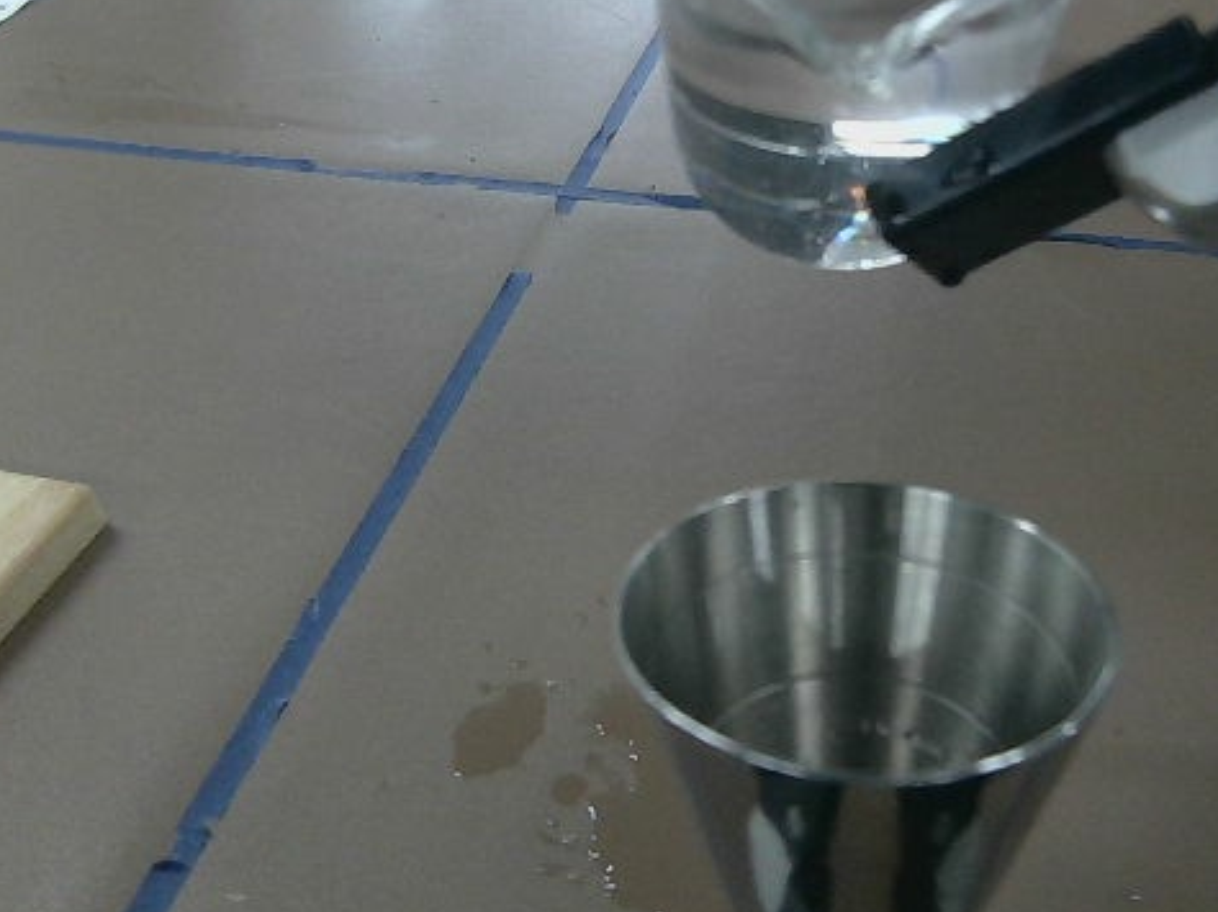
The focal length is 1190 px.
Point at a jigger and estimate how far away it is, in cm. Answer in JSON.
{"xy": [874, 664], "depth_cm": 18.4}
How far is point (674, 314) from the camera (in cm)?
49.4
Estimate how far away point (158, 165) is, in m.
0.590
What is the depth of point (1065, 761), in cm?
15.7
